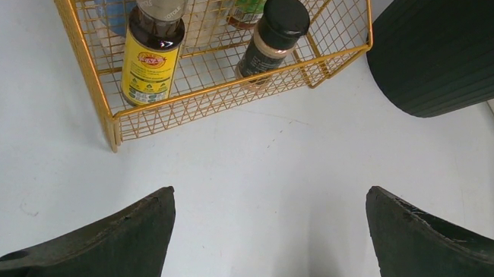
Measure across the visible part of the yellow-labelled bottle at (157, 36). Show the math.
True span ≈ 3.6 cm
Opposite edges: (126, 33), (182, 40)
Span in pixels = √((182 − 126)² + (40 − 33)²) = 56 px
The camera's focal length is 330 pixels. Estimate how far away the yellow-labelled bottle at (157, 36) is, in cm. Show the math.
Distance = focal length × true span ÷ span in pixels = 330 × 3.6 ÷ 56 = 21.2 cm
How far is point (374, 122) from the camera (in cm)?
46.6
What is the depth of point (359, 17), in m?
0.505
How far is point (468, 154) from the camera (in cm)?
53.0
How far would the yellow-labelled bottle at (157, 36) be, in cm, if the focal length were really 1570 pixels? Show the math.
Distance = focal length × true span ÷ span in pixels = 1570 × 3.6 ÷ 56 = 100.9 cm
